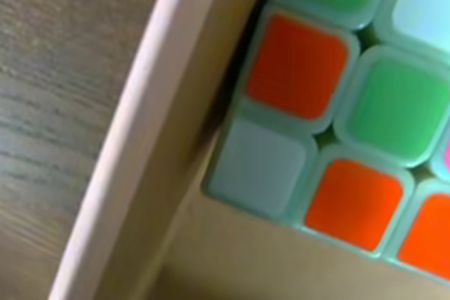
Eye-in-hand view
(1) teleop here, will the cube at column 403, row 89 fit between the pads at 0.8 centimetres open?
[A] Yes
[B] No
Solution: B
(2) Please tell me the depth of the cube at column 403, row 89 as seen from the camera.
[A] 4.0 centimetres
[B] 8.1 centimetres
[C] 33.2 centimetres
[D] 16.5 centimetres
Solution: B
